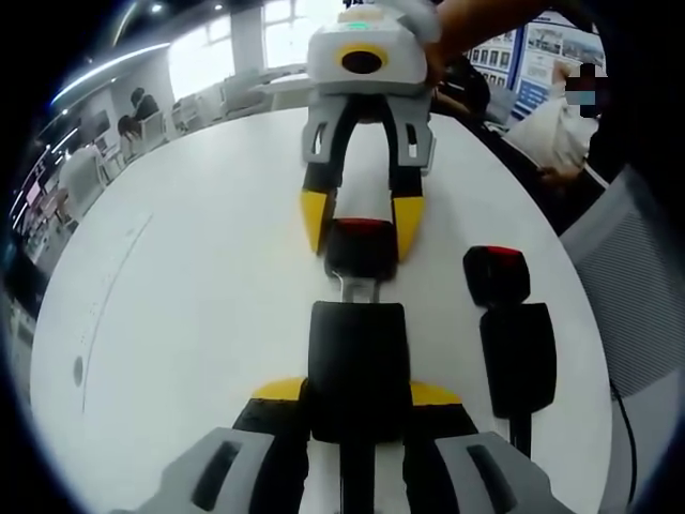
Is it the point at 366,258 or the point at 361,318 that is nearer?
the point at 361,318

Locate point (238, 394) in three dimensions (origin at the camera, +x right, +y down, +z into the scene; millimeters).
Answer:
(-73, 76, 117)

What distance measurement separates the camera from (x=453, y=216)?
21.3 cm

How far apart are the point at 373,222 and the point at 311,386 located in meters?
0.12

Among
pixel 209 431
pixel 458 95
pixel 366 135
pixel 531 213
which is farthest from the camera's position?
pixel 458 95

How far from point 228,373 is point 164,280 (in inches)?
4.95

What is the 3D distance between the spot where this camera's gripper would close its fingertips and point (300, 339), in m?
0.05

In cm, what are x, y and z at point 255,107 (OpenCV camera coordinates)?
(-103.0, -179.0, 175.0)

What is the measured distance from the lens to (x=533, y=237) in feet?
0.67

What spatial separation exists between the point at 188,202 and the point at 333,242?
23.3 centimetres

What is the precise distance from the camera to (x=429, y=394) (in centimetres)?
8.9

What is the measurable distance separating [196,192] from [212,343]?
0.772 ft

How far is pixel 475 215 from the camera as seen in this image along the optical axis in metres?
0.22

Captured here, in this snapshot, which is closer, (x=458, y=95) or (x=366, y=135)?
(x=366, y=135)

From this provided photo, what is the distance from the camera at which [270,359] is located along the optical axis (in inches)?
5.22

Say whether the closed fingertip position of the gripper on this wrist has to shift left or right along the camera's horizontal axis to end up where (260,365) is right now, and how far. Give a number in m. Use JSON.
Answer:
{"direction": "left", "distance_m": 0.062}

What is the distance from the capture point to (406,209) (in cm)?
15.5

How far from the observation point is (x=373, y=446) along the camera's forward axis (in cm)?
8.1

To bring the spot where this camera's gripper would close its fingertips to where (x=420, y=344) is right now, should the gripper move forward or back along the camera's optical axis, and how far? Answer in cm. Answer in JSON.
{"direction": "forward", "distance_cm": 2.4}

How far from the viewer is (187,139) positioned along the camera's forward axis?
1.440ft

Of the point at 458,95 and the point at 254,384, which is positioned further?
the point at 458,95

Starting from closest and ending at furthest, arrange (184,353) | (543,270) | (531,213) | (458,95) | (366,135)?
(184,353) → (543,270) → (531,213) → (366,135) → (458,95)

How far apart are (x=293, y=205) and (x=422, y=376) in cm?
19.4

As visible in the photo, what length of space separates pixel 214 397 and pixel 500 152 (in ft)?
3.51

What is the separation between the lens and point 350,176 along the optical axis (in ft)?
0.82

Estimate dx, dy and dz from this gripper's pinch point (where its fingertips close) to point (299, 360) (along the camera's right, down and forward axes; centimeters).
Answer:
(-3.7, -0.5, 1.7)

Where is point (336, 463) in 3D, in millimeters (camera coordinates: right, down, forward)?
(-9, 106, 96)
